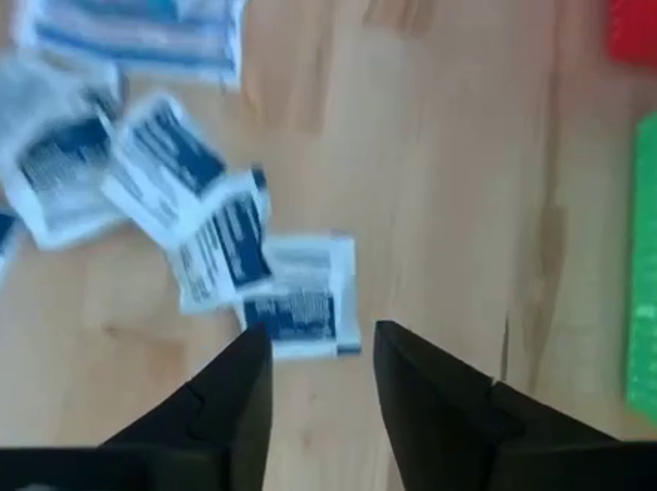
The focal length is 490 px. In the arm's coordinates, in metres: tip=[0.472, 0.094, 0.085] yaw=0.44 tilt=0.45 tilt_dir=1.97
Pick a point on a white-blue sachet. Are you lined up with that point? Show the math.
White-blue sachet: pixel (298, 302)
Spot straight below the gripper: (310, 333)
Error right in the picture ~ -0.004 m
Error up in the picture ~ 0.012 m
Picture right, in the arm's axes = (cos(yaw), sin(yaw)) = (cos(0.44), sin(0.44)) = (0.905, 0.426)
Picture up, in the arm's axes = (-sin(yaw), cos(yaw)) = (-0.426, 0.905)
Move = error right * picture right + error up * picture up = -0.004 * (0.905, 0.426) + 0.012 * (-0.426, 0.905) = (-0.009, 0.009) m
Target = tip + move = (0.472, 0.094) + (-0.009, 0.009) = (0.463, 0.103) m
Distance to move = sqrt((-0.009)**2 + 0.009**2) = 0.013 m
Lined up (within 0.02 m)? 0.013 < 0.02, so yes
